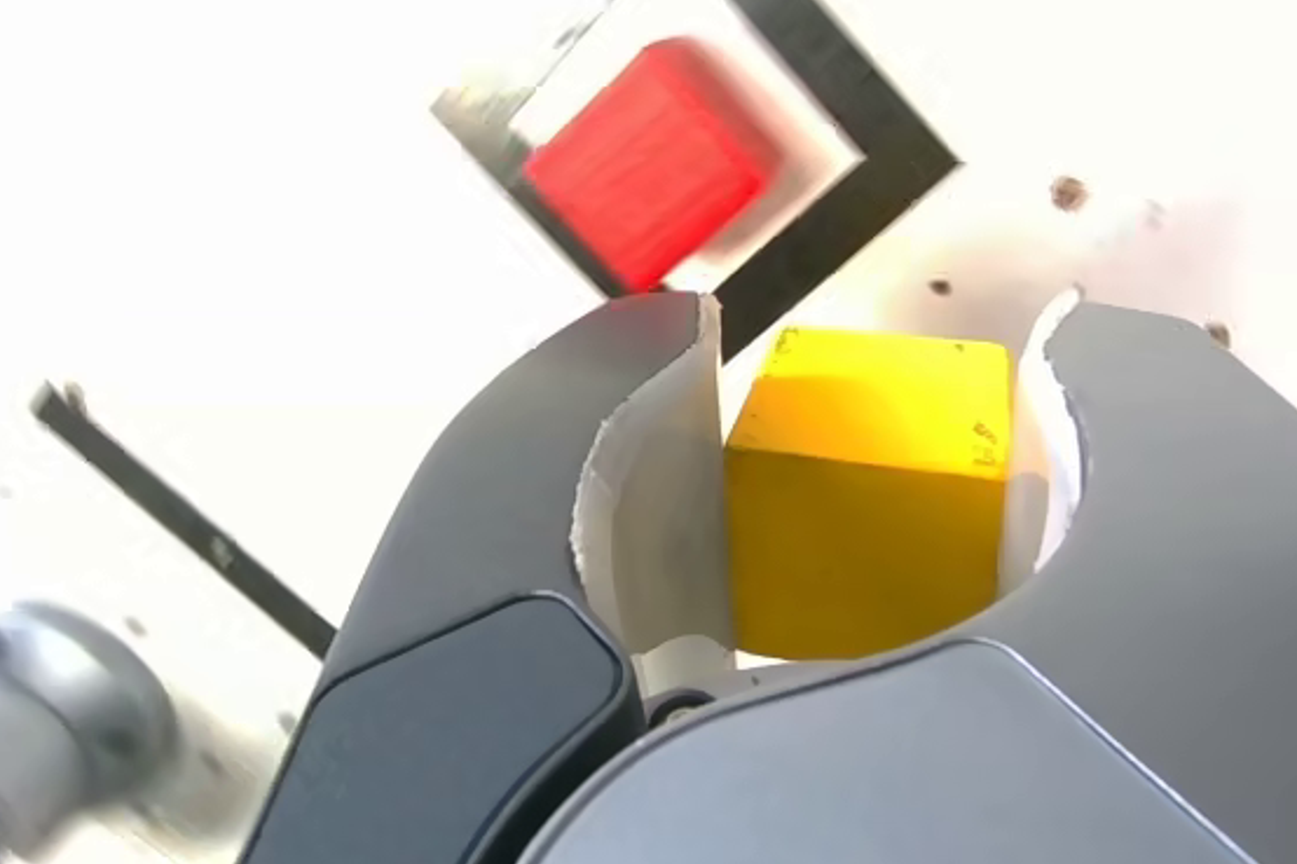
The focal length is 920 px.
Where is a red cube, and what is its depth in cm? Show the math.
Location: (663, 158)
Edges: (597, 97), (718, 231)
Span in the image = √((718 - 597)² + (231 - 97)²) = 181 px
True span ≈ 3.9 cm
Distance = focal length × true span / span in the image = 920 × 3.9 / 181 = 19.8 cm
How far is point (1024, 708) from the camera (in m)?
0.058
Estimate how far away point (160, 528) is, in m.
0.328
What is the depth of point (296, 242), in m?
0.270
